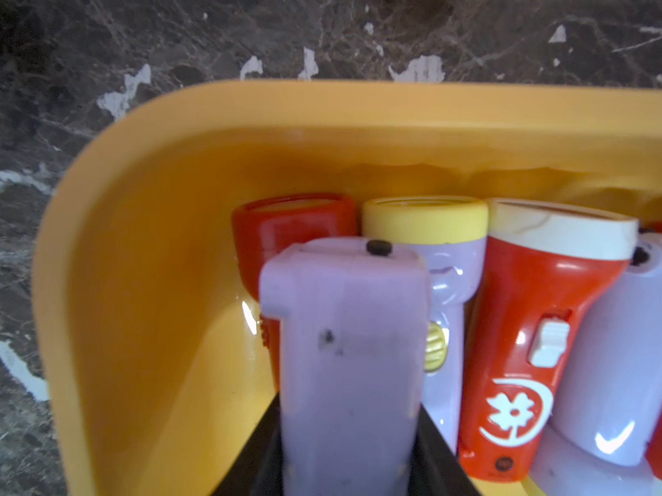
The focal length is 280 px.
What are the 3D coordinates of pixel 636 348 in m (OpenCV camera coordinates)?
(0.113, 0.035, 0.096)

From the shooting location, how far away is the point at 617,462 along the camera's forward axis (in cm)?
10.5

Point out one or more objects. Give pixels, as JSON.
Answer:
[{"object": "lilac flashlight", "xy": [351, 343]}]

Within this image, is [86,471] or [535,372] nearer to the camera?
[86,471]

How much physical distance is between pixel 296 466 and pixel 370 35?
0.461 feet

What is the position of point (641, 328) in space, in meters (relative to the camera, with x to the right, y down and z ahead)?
(0.114, 0.027, 0.095)

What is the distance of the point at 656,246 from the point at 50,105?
0.24m

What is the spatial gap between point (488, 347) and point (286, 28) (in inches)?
5.63

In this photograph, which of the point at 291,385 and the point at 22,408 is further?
the point at 22,408

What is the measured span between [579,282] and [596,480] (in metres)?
0.09

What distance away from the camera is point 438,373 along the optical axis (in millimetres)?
100

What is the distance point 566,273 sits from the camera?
8.5 cm

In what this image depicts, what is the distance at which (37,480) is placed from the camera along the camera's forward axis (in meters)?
0.17

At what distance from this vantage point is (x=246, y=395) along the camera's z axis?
0.14 metres

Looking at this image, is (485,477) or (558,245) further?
(485,477)

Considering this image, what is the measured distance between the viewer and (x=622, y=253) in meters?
0.08

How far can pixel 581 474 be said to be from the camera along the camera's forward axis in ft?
0.36

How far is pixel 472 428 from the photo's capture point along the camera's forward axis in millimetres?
113
